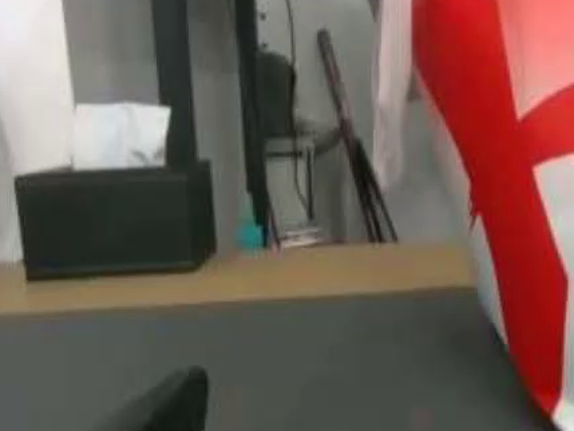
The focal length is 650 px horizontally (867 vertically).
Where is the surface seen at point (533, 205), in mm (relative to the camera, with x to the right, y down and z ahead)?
(117, -4, 300)

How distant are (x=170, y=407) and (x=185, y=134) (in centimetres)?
85.2

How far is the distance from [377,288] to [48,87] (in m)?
0.484

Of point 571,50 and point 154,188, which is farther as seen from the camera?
point 154,188

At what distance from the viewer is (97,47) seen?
0.964m

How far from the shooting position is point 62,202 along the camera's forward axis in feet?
2.585

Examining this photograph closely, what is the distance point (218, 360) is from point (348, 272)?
271 millimetres

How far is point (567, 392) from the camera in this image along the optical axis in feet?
0.959

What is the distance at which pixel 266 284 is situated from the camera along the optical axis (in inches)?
27.62

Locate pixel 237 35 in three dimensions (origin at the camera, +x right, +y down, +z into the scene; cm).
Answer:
(-8.5, -25.3, 132.5)

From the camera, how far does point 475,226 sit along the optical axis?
1.158ft

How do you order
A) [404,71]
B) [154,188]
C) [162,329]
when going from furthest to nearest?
[154,188] > [162,329] > [404,71]

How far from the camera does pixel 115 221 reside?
0.784 m

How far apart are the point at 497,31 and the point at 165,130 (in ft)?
1.877

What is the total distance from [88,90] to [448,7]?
68.8cm

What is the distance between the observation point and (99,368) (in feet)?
1.655

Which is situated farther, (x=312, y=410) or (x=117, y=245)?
(x=117, y=245)

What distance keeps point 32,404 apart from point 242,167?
38.95 inches

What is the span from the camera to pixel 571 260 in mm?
284

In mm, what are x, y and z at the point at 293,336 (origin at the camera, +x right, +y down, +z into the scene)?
(7, 72, 524)

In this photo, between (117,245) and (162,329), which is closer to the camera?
(162,329)

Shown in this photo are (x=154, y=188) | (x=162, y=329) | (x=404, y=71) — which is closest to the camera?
(x=404, y=71)

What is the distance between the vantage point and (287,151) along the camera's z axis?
198.8cm
